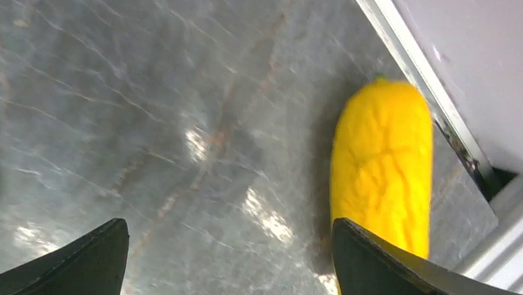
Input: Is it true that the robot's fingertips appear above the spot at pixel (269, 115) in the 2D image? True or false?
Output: False
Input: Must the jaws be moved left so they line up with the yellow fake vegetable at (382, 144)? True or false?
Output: False
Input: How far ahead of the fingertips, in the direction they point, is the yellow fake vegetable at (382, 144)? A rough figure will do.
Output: Around 0.04 m
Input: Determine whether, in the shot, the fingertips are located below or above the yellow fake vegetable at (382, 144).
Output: Below
